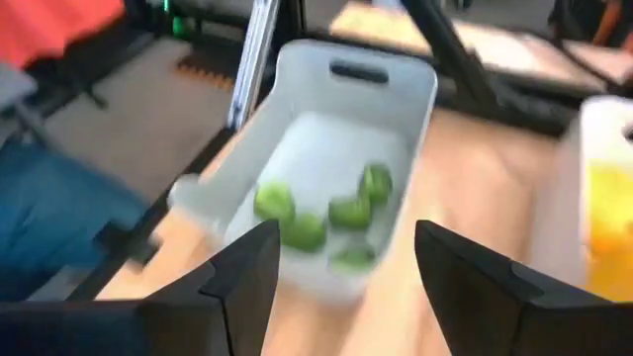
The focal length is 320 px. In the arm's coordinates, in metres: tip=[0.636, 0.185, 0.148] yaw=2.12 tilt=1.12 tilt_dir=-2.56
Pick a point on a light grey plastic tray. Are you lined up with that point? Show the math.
Light grey plastic tray: pixel (308, 94)
Going straight down, the gripper lands at: (346, 350)
Gap right in the image ≈ -0.026 m
Gap up in the image ≈ 0.210 m
Image right, in the arm's axes = (cos(yaw), sin(yaw)) = (cos(2.12), sin(2.12)) = (-0.522, 0.853)
Image up, in the arm's axes = (-sin(yaw), cos(yaw)) = (-0.853, -0.522)
Move = gap right · image right + gap up · image up = -0.026 · (-0.522, 0.853) + 0.210 · (-0.853, -0.522) = (-0.166, -0.132) m
Target = tip + move = (0.636, 0.185) + (-0.166, -0.132) = (0.470, 0.053) m
Length of the move = √((-0.166)² + (-0.132)²) = 0.212 m
Lined up (within 0.02 m)? 0.212 ≥ 0.02, so no
